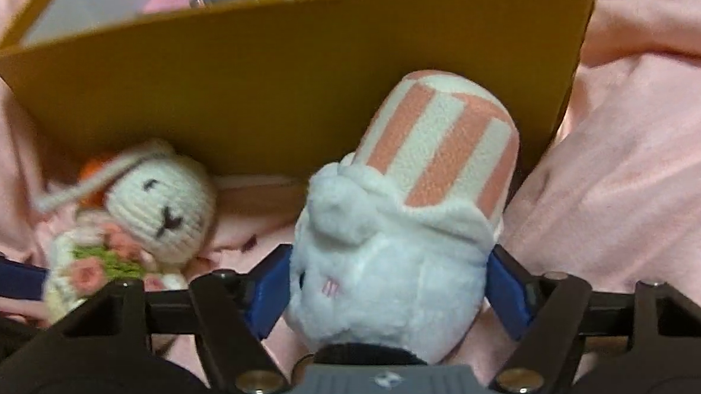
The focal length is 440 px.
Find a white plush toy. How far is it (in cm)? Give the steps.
Position in the image: (400, 223)
Endpoints: (307, 194), (495, 239)
Size in pixels = √((495 − 307)² + (239 − 194)²) = 193 px
True size ≈ 5.5 cm
Distance from the camera = focal length × true size / size in pixels = 440 × 5.5 / 193 = 12.5 cm
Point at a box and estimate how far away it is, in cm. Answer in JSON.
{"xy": [268, 100], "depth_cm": 19.0}
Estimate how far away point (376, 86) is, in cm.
18.2
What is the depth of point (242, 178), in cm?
24.4
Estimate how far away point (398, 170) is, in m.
0.123
